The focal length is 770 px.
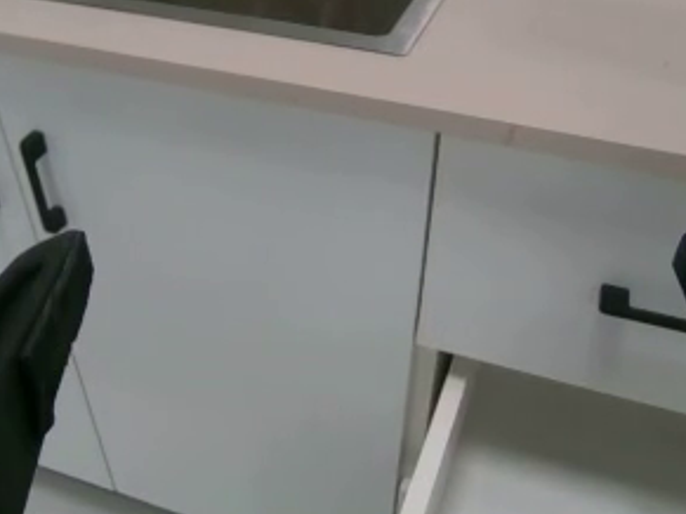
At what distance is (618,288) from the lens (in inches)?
21.86

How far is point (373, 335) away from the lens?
2.180ft

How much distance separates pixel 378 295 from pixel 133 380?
1.063 ft

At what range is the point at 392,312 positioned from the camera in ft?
2.102

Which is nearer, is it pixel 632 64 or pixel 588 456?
pixel 632 64

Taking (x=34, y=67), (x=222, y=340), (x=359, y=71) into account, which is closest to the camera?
(x=359, y=71)

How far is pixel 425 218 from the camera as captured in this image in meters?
0.576

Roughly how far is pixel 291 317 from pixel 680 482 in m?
0.423

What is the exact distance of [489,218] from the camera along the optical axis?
0.558 metres

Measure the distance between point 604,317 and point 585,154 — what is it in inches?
5.86

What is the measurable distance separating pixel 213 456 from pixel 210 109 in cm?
43.4

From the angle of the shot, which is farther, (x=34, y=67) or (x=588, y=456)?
(x=588, y=456)

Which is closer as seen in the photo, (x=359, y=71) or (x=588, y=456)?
(x=359, y=71)

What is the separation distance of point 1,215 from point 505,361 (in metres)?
0.480

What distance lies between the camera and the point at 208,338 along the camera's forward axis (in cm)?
73.4

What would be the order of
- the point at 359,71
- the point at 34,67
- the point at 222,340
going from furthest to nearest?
the point at 222,340, the point at 34,67, the point at 359,71

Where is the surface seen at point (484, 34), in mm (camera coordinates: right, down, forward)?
(106, -170, 603)

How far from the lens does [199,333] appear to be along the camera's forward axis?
0.733m

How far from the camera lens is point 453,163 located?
21.25 inches

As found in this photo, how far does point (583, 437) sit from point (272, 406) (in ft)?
1.056

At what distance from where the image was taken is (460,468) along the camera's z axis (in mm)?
759

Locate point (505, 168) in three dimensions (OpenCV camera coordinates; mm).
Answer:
(108, -59, 530)

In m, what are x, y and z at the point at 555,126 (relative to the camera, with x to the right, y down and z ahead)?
(0.131, -0.081, 0.490)
